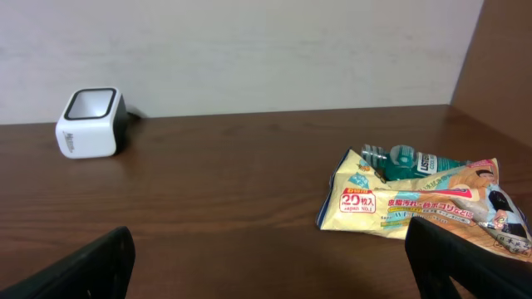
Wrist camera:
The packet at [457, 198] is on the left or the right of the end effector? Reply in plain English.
In the photo, the packet at [457, 198] is found to the right of the gripper.
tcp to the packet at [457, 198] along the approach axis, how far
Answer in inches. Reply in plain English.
For the fingertips to be even with the packet at [457, 198], the arm must advance 6.2in.
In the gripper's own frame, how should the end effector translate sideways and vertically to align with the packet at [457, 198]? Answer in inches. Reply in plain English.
To center the packet at [457, 198] on the tool axis, the gripper moves 7.8in right and 3.5in down.
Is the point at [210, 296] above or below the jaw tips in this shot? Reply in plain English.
The point at [210, 296] appears below the jaw tips in the shot.
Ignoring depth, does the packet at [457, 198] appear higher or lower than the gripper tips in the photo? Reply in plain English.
In the photo, the packet at [457, 198] appears higher than the gripper tips.
